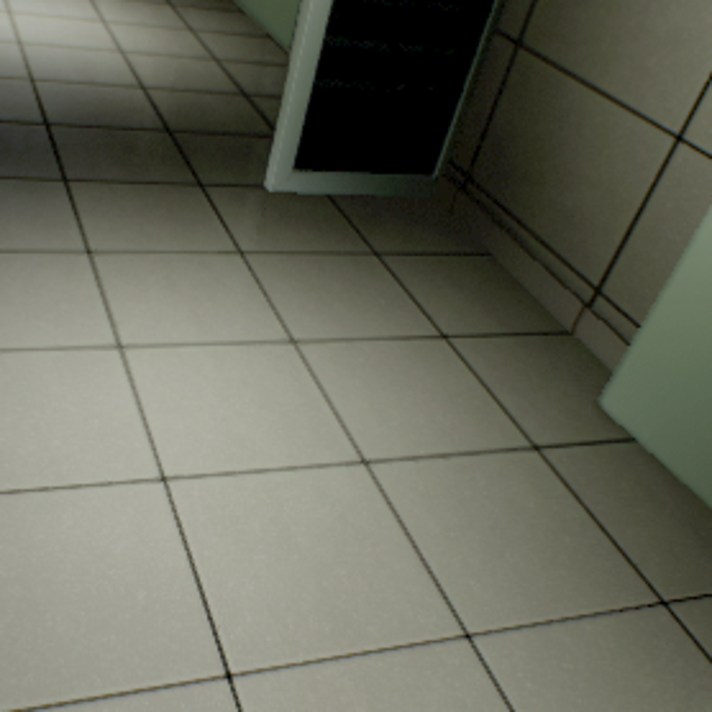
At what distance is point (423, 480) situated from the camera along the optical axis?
6.56 feet

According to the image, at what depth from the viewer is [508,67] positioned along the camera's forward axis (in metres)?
3.10

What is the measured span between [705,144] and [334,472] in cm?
135

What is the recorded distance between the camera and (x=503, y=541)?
1902mm

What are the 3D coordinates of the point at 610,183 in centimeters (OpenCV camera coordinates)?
(74, -51, 269)

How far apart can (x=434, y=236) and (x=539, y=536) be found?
1492 mm

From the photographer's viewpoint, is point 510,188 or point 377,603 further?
point 510,188

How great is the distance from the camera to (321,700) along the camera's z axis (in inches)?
56.1

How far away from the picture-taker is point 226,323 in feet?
7.63

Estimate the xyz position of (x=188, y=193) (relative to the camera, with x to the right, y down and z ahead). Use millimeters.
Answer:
(-622, -584, 2958)

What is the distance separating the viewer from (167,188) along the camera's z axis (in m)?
2.95

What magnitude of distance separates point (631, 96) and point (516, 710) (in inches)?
72.4

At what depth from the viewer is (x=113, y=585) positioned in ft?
4.88

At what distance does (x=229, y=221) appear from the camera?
9.37 feet

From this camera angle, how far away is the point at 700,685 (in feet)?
5.65

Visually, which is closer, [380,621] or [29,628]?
[29,628]

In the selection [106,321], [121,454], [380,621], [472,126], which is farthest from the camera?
[472,126]

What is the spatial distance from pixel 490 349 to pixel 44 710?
5.65 ft

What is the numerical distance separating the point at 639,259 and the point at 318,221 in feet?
3.51

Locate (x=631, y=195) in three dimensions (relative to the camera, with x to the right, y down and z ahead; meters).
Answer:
(0.78, -0.46, 2.62)

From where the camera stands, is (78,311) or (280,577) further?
(78,311)

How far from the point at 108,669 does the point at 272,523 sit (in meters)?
0.50

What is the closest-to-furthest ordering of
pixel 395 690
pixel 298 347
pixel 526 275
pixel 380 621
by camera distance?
pixel 395 690 < pixel 380 621 < pixel 298 347 < pixel 526 275
